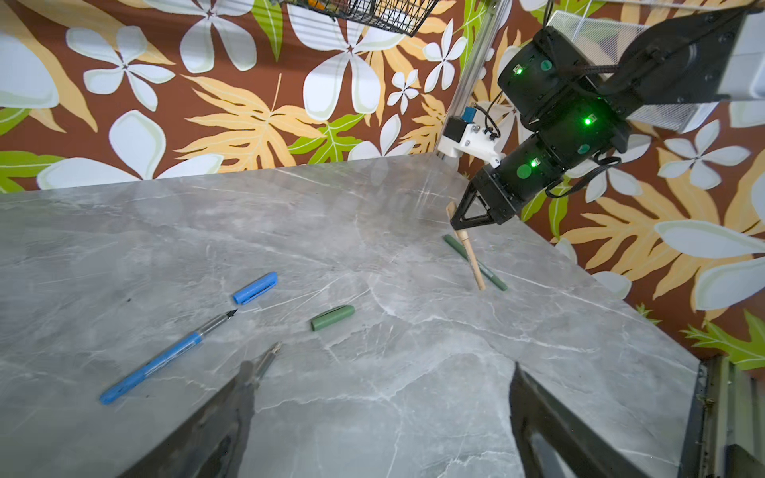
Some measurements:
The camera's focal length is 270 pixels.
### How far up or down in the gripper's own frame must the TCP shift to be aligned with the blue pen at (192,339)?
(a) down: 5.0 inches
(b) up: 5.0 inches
a

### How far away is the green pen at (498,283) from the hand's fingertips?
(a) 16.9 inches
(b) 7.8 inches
a

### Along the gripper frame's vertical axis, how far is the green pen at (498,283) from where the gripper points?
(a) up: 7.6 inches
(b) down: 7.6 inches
b

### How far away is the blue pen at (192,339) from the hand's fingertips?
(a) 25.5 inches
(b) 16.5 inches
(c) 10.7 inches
c

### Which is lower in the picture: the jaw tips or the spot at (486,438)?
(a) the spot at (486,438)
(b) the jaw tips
a

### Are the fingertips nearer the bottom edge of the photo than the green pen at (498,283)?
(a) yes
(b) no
a

